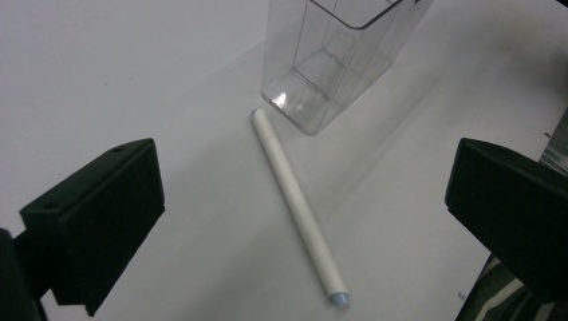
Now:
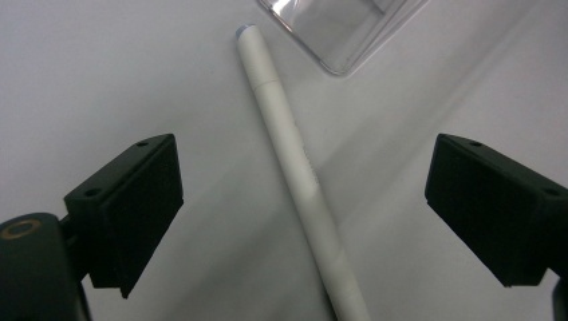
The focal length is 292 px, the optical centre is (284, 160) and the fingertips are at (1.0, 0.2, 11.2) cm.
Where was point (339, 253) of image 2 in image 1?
[319, 233]
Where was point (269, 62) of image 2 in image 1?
[271, 126]
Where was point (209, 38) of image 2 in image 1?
[235, 116]
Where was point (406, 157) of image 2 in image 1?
[357, 179]
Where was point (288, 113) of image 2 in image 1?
[283, 153]
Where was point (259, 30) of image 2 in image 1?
[264, 110]
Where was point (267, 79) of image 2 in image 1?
[269, 135]
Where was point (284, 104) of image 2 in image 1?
[280, 148]
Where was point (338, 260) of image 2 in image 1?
[317, 236]
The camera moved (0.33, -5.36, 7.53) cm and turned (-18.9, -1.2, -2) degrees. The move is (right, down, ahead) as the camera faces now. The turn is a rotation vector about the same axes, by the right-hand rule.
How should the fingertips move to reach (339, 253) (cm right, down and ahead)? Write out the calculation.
Match in image 1: (319, 233)
Lens distortion: small
Without the rotation = (319, 233) rotated by (18.9, 1.2, 2) degrees = (323, 136)
Disparity in y = 136 - 253 = -117 px
Pixels from centre = 136 - 160 = -24 px
Depth = (focal length * move down - pixels from centre * move ahead) / disparity = (292 * (-5.36) - (-24) * 7.53) / (-117) = (-1565.12 - (-180.72)) / (-117) = -1384.4 / (-117) = 11.8 cm
Right of the camera = (x - centre x) * depth / focal length = (339 - 284) * 11.8 / 292 = 2.2 cm
Down from the camera = (y - centre y) * depth / focal length = (253 - 160) * 11.8 / 292 = 3.8 cm
From the fingertips = (right, down, depth) - fingertips = (2.2, 3.8, 11.8) - (1.0, 0.2, 11.2) = (1.2, 3.6, 0.6) cm
Between the fingers? no
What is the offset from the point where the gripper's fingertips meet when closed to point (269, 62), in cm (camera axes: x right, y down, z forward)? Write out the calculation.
Match in image 1: (271, 126)
Lens distortion: small
Without the rotation = (271, 126) rotated by (18.9, 1.2, 2) degrees = (279, 20)
Disparity in y = 20 - 62 = -42 px
Pixels from centre = 20 - 160 = -140 px
Depth = (focal length * move down - pixels from centre * move ahead) / disparity = (292 * (-5.36) - (-140) * 7.53) / (-42) = (-1565.12 - (-1054.2)) / (-42) = -510.92 / (-42) = 12.2 cm
Right of the camera = (x - centre x) * depth / focal length = (269 - 284) * 12.2 / 292 = -0.6 cm
Down from the camera = (y - centre y) * depth / focal length = (62 - 160) * 12.2 / 292 = -4.1 cm
From the fingertips = (right, down, depth) - fingertips = (-0.6, -4.1, 12.2) - (1.0, 0.2, 11.2) = (-1.6, -4.3, 1.0) cm
Between the fingers? no
